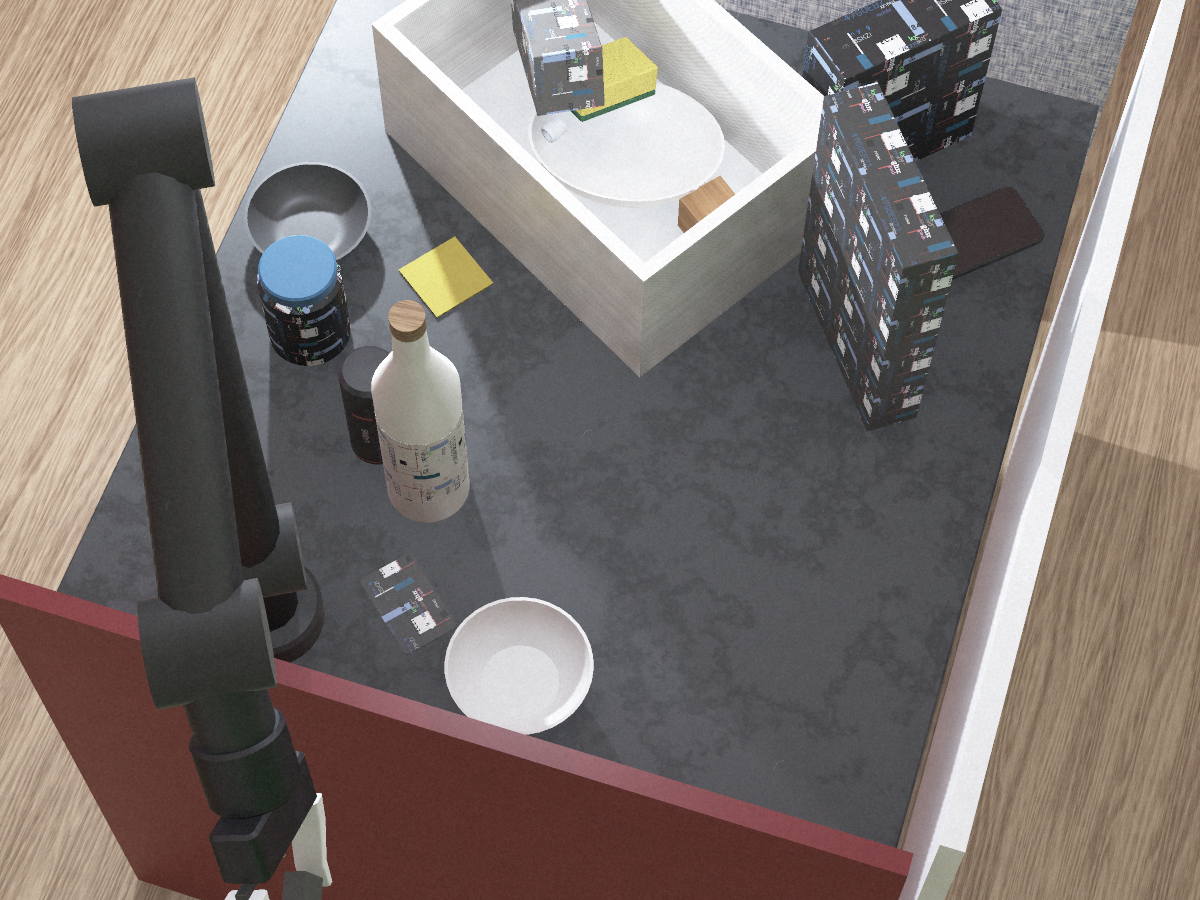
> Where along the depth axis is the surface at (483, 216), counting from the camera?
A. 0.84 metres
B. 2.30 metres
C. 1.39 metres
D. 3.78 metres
B. 2.30 metres
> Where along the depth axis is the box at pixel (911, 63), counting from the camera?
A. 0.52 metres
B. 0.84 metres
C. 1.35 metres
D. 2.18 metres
D. 2.18 metres
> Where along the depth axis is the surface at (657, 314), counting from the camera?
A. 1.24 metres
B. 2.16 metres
B. 2.16 metres
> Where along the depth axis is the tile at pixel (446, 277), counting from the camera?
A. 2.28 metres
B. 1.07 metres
A. 2.28 metres
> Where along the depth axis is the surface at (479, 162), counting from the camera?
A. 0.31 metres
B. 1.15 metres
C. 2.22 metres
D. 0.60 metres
C. 2.22 metres
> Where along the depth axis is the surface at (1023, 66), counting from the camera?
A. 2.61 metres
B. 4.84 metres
A. 2.61 metres
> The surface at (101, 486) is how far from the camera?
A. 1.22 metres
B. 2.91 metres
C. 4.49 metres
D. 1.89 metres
B. 2.91 metres
